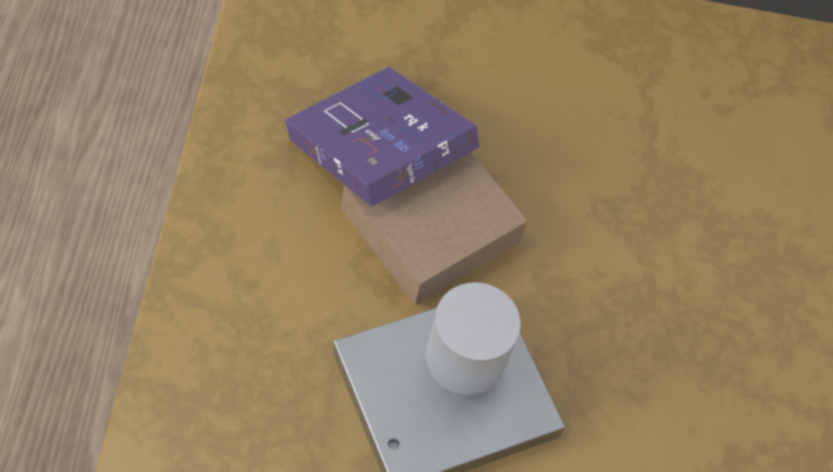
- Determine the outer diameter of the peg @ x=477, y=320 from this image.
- Around 44 millimeters.
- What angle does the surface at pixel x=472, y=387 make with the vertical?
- Around 0°.
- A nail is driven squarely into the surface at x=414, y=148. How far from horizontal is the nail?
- Around 65°.
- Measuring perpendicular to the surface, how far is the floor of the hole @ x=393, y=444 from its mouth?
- Around 5 millimeters.
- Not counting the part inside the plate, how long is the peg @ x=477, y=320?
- Around 45 millimeters.
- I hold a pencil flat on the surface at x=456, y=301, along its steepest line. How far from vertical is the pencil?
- Around 90°.
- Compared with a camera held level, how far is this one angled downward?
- Around 60°.
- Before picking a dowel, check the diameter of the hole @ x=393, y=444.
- Around 7 millimeters.
